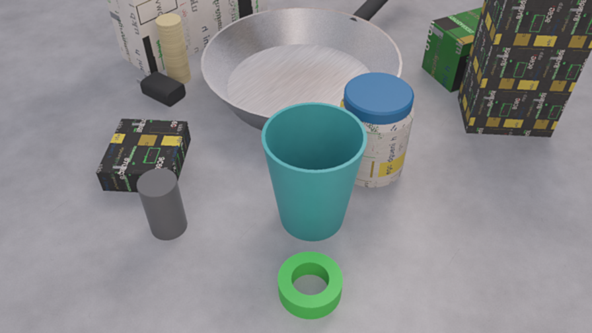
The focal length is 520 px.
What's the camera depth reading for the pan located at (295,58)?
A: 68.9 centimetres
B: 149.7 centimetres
A
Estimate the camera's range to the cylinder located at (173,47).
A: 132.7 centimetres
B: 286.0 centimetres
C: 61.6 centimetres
C
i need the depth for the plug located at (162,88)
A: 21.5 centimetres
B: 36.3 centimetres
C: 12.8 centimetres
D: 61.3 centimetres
D
